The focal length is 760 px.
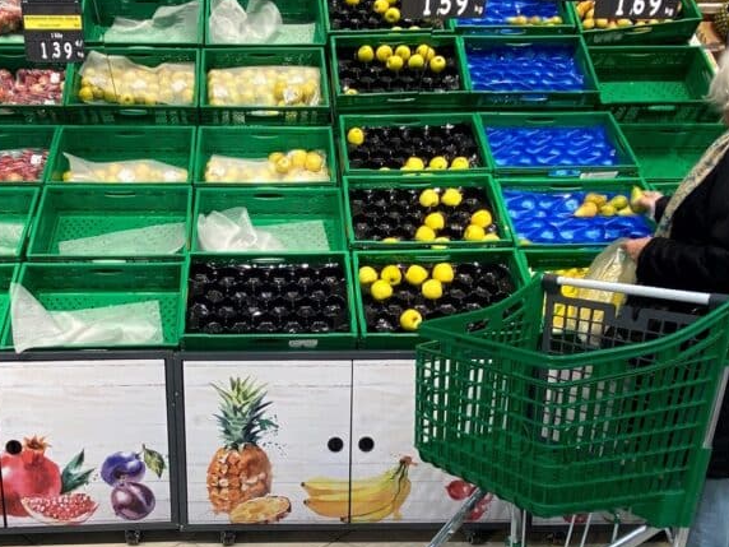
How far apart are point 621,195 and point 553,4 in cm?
139

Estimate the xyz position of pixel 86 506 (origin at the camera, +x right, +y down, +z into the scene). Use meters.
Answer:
(-1.10, 0.93, 2.87)

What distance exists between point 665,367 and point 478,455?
509 mm

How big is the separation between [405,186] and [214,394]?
4.37 ft

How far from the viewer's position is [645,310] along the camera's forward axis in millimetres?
2162

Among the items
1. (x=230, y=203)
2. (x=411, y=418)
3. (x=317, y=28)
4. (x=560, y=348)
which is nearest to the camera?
(x=560, y=348)

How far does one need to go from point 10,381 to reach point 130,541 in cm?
82

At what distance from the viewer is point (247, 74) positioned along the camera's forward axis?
396 centimetres

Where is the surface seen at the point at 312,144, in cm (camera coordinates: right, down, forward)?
(-27, -64, 381)

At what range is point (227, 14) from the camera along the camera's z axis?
4.09 metres

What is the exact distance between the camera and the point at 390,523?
120 inches

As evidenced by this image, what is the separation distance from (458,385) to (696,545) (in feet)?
3.62

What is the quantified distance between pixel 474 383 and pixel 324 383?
36.4 inches

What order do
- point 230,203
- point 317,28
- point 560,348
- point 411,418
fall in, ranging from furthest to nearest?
point 317,28 > point 230,203 > point 411,418 > point 560,348

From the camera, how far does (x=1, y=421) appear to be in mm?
2734

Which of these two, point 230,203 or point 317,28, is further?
point 317,28

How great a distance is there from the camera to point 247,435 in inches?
114

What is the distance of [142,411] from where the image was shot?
111 inches

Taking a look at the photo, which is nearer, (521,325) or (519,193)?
(521,325)

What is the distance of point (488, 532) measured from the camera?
317 centimetres

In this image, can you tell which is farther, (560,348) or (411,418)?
(411,418)

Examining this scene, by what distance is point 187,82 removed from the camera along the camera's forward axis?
386 centimetres

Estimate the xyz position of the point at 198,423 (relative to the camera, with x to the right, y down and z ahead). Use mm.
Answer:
(-645, 582, 2855)
